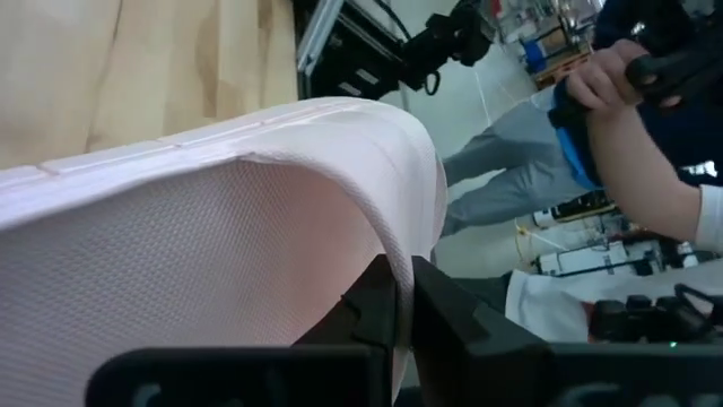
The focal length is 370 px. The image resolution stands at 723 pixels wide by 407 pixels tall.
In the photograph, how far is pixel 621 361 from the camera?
0.115 feet

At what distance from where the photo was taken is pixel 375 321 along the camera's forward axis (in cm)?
6.6

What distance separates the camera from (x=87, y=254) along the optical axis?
99mm

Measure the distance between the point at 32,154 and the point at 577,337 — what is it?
0.70m

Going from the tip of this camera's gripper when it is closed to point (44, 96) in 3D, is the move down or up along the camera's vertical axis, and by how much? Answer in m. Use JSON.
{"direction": "up", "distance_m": 0.091}

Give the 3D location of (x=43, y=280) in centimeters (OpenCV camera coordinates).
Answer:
(-8.4, 1.9, 9.4)

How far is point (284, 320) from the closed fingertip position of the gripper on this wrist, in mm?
58

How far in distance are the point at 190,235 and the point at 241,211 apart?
0.056ft

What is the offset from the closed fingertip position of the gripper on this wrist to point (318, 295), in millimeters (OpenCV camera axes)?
(-28, 15, 32)

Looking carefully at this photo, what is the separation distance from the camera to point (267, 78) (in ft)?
1.29

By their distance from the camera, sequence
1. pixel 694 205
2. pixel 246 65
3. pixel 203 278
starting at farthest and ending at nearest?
pixel 694 205 → pixel 246 65 → pixel 203 278

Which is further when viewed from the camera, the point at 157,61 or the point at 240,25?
the point at 240,25

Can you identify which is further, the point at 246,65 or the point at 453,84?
the point at 453,84

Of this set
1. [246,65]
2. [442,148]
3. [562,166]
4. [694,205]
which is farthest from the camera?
[442,148]

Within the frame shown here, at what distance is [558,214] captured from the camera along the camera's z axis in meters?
3.49

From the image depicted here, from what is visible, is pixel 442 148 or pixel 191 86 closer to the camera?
pixel 191 86

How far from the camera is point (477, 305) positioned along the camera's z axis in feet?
0.24

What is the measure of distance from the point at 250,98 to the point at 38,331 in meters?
0.31

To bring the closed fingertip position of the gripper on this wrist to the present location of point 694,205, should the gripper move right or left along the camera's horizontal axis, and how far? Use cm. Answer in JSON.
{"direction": "right", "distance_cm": 48.4}

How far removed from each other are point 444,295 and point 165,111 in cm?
29.6

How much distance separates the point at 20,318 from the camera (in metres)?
0.09

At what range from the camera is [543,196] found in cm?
124.0

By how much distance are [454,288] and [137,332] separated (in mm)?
98

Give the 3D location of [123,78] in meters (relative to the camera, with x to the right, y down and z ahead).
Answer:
(-0.184, -0.099, 0.276)

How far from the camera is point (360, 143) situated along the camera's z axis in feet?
0.36

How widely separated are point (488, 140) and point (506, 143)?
0.09 m

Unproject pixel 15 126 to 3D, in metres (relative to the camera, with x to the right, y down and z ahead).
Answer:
(-0.210, -0.049, 0.218)
